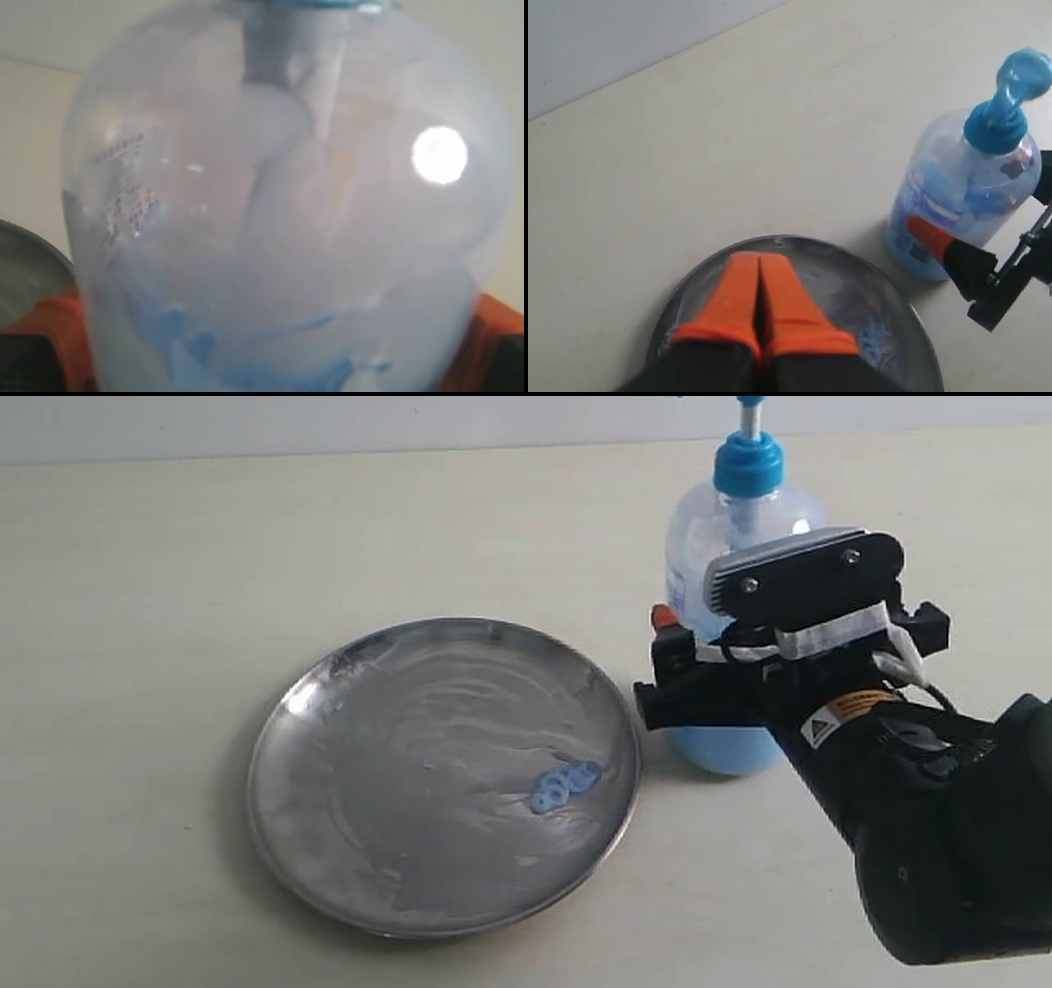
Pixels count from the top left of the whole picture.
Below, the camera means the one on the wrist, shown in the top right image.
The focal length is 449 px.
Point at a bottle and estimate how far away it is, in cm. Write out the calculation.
Location: (960, 190)
Opposite edges: (934, 122), (1020, 204)
Size in the image = √((1020 − 934)² + (204 − 122)²) = 119 px
Actual size ≈ 8.8 cm
Distance from the camera = focal length × actual size / size in the image = 449 × 8.8 / 119 = 33.2 cm
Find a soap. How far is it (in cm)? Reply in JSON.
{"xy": [873, 342], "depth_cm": 42.0}
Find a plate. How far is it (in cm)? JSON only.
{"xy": [833, 254], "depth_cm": 45.4}
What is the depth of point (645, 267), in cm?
45.1
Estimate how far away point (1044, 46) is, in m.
0.64
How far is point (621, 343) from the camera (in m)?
0.41
